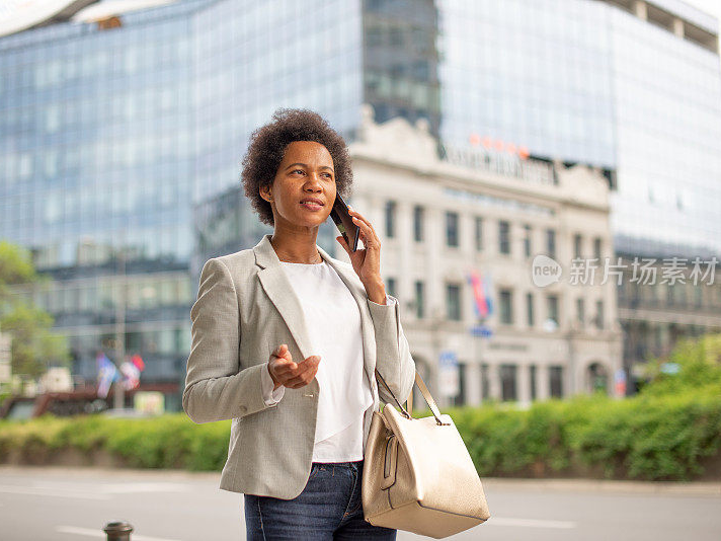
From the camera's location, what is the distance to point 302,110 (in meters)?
2.78

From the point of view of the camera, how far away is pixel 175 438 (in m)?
19.8

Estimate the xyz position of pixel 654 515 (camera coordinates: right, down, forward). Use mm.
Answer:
(3110, 2585, 10015)

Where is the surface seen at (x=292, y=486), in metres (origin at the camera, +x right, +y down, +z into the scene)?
(-0.17, 0.53, 2.31)

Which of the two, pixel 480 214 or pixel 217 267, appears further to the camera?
pixel 480 214

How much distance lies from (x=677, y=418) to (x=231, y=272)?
1143cm

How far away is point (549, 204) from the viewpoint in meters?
47.6

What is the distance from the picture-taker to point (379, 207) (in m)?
40.9

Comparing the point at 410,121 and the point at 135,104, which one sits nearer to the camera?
the point at 410,121

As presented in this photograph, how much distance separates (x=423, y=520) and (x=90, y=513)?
10.4m

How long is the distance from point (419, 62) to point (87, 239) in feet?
65.8

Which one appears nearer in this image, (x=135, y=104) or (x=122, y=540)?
(x=122, y=540)

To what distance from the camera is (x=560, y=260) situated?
47913mm

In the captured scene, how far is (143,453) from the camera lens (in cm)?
2030

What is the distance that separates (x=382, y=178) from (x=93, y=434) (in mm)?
22092

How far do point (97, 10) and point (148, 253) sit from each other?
32162mm

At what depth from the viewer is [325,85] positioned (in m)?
41.8

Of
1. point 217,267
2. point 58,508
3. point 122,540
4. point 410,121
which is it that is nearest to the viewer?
point 217,267

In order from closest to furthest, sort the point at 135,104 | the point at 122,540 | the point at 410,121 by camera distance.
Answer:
1. the point at 122,540
2. the point at 410,121
3. the point at 135,104

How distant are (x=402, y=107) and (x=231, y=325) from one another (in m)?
40.6

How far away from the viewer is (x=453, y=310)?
44.1 metres

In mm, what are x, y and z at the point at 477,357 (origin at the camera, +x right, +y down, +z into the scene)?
(5514, 4082, 44587)

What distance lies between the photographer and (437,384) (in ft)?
137
